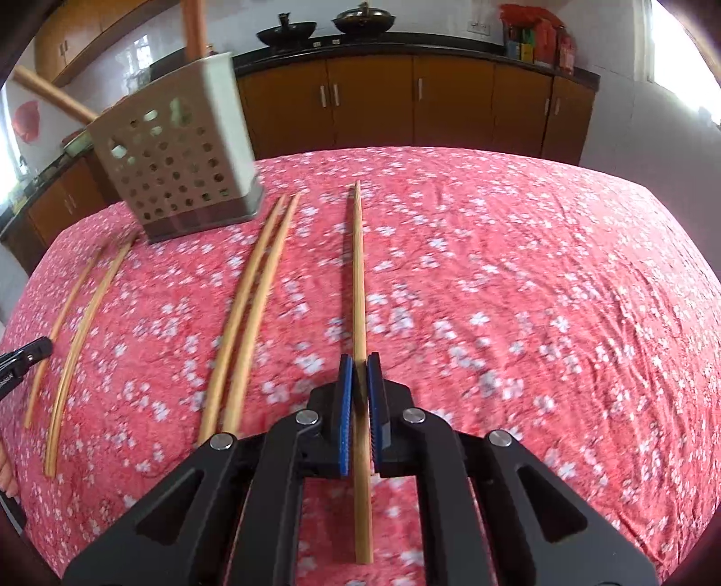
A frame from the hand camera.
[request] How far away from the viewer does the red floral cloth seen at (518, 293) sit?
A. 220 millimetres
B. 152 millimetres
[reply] B
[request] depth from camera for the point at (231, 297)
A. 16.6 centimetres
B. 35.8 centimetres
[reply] A
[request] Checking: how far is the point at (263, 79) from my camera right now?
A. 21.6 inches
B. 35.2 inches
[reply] B
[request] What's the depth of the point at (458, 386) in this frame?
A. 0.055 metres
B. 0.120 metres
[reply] B
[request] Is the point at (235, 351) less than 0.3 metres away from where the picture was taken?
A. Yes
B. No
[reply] A
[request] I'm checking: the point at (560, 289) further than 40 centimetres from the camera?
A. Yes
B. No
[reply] B
